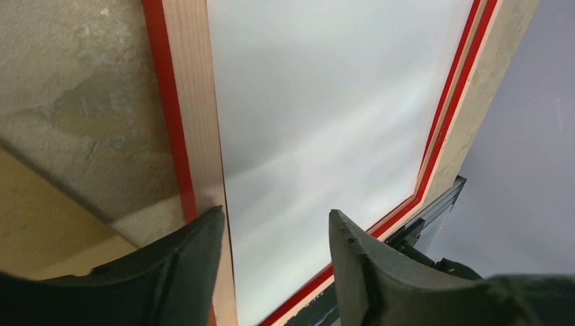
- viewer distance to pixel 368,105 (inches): 9.3
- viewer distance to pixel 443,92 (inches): 13.2
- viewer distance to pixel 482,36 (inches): 12.3
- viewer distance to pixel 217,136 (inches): 5.1
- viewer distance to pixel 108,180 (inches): 4.9
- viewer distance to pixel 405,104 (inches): 11.1
